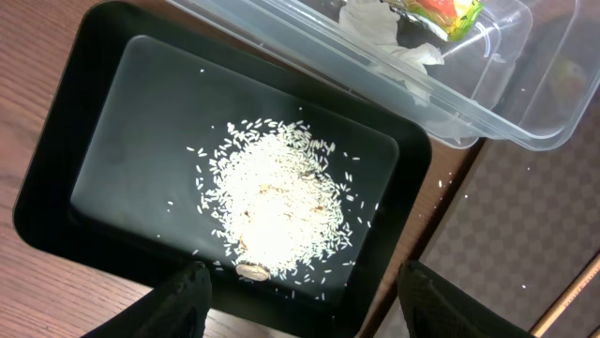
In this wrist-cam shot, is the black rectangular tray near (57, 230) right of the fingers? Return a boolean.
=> false
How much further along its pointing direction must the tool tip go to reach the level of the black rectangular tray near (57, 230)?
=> around 121 mm
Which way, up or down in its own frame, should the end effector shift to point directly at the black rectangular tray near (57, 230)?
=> down
